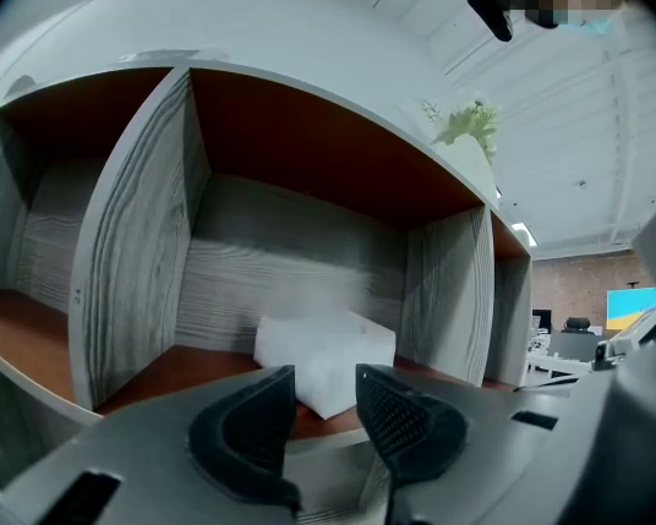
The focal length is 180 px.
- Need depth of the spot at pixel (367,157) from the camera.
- 0.153 metres.
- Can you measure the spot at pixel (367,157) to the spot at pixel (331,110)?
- 0.054 metres.
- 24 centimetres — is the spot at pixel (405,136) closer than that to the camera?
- Yes.
